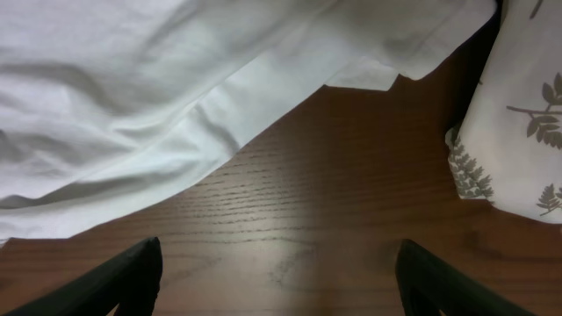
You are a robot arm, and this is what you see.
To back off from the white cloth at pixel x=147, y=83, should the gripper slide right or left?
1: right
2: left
1
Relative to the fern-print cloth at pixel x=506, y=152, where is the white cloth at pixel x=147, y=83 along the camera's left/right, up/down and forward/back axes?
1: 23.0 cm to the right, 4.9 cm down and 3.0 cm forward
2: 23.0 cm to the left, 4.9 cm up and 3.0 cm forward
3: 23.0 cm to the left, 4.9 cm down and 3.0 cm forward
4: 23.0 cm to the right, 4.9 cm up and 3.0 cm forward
2
